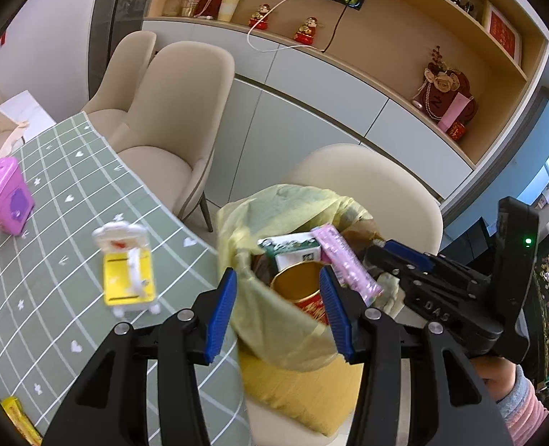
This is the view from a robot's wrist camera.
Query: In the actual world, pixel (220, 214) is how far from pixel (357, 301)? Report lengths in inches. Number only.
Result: 8.2
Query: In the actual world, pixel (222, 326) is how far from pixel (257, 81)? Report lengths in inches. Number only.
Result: 33.4
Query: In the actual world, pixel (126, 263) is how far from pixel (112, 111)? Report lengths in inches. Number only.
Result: 44.9
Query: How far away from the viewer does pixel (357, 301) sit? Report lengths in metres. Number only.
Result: 0.085
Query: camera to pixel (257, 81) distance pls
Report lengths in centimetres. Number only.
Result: 70.5
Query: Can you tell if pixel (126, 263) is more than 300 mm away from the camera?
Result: No.
